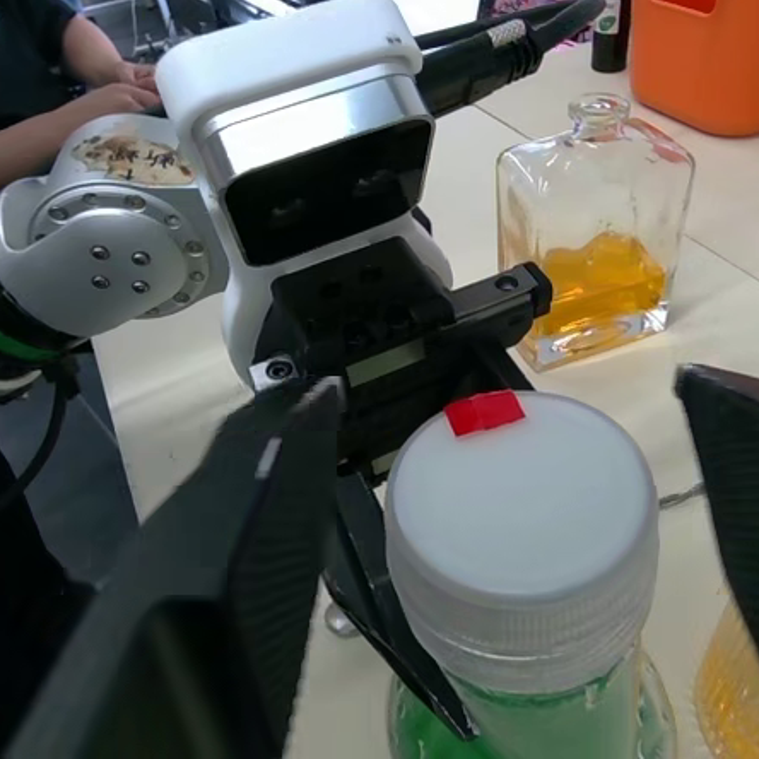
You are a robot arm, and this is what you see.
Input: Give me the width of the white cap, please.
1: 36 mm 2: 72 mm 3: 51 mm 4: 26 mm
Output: 1: 36 mm
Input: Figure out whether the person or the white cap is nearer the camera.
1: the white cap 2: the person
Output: 1: the white cap
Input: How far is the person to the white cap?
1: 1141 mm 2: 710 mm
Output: 1: 1141 mm
